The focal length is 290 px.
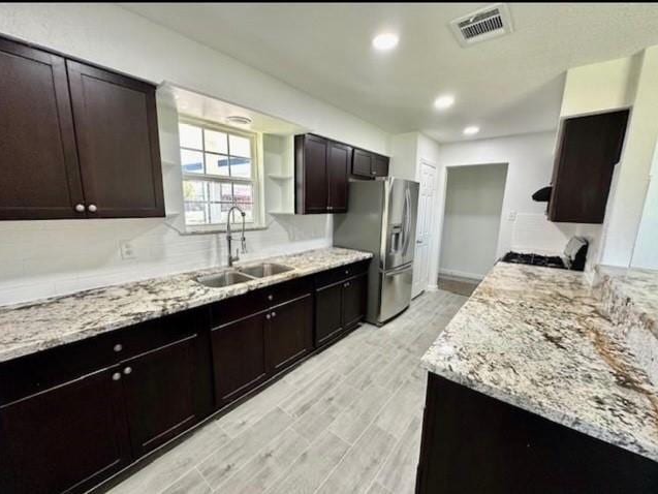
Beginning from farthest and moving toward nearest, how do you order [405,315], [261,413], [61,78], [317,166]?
[405,315] → [317,166] → [261,413] → [61,78]

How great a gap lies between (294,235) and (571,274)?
249cm

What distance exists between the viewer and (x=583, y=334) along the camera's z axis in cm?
131

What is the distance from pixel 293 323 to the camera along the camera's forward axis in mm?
2402

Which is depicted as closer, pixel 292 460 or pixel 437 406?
pixel 437 406

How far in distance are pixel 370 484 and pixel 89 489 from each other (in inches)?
55.9

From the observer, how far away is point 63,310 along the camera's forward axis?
147 cm

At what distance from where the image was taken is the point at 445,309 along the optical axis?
156 inches

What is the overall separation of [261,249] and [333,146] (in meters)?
1.30

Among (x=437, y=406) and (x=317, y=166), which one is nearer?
(x=437, y=406)

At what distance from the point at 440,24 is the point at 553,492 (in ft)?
7.14

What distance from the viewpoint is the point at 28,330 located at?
1.27m

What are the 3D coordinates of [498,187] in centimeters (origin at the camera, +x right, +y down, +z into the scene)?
(305, -107, 518)

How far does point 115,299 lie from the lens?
1.62 meters

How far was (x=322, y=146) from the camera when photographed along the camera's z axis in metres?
2.86

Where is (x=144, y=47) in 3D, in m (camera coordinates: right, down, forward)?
(-1.10, -1.19, 1.70)

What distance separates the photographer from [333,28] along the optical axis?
167 cm

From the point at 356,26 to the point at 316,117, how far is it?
49.4 inches

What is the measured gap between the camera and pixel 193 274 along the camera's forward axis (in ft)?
7.09

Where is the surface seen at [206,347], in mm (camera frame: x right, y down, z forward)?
(-768, 629, 1789)

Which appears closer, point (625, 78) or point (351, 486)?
point (351, 486)

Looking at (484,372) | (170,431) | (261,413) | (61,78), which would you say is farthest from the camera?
(261,413)

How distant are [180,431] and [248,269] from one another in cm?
121
